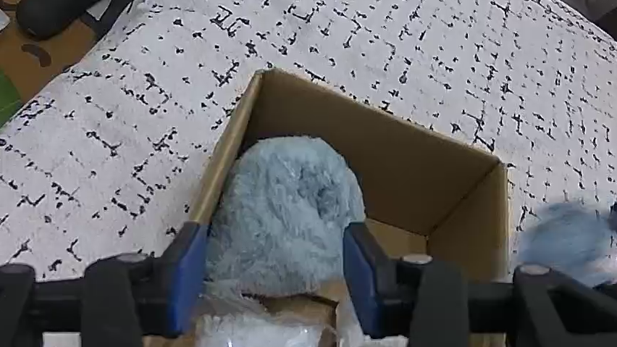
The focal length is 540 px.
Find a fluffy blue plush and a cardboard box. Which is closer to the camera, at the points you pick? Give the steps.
Fluffy blue plush: at (288, 203), depth ≈ 25.6 cm
Cardboard box: at (433, 193), depth ≈ 32.3 cm
Comparison: 25.6 < 32.3
Closer: fluffy blue plush
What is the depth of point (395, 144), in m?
0.31
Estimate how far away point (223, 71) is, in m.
0.41
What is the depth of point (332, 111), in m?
0.30
